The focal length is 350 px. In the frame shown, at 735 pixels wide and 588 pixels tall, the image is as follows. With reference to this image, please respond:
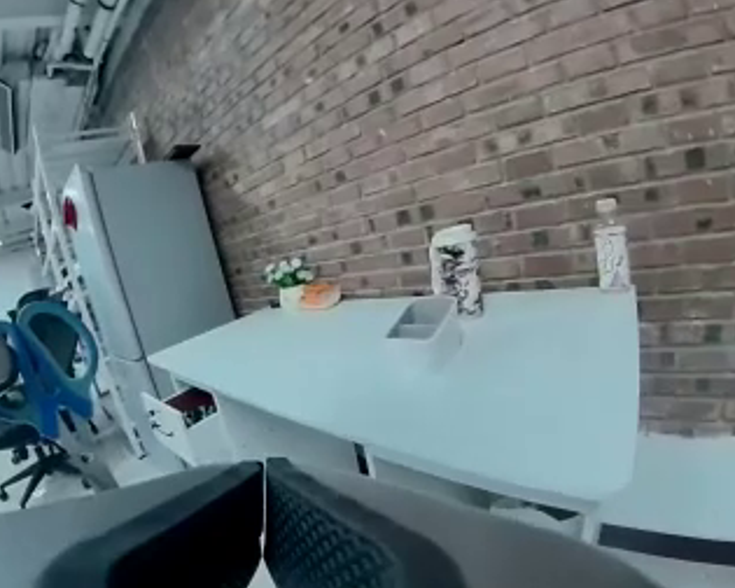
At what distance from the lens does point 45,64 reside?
4.779 feet

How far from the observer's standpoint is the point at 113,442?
5.861 feet

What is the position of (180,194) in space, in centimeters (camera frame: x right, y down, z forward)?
(-81.5, -45.3, 138.3)

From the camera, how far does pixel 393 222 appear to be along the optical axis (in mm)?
1037

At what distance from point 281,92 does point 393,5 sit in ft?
1.598

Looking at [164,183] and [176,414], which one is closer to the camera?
[176,414]

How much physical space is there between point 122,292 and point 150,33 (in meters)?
1.504

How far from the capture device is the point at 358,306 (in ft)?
3.582

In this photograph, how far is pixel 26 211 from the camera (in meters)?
3.070

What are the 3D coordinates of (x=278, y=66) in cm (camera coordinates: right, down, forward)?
(-26.9, -79.4, 106.8)

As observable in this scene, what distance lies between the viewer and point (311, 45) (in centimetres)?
97.3

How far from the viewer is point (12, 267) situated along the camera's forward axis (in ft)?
9.805

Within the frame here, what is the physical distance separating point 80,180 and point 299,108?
896 mm

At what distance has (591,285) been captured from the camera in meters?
0.789

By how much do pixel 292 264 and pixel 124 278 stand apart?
0.682 meters

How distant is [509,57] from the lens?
721mm

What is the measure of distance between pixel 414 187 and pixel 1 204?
495.0 centimetres

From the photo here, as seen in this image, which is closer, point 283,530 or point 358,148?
point 283,530

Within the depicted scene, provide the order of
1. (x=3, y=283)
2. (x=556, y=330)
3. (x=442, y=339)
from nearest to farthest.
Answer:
(x=442, y=339), (x=556, y=330), (x=3, y=283)

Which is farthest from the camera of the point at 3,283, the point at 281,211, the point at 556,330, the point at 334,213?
the point at 3,283

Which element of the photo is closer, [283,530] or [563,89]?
[283,530]

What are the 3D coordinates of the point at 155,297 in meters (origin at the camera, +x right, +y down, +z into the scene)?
(-0.857, 0.018, 1.259)

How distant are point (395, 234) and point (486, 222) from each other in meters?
0.266
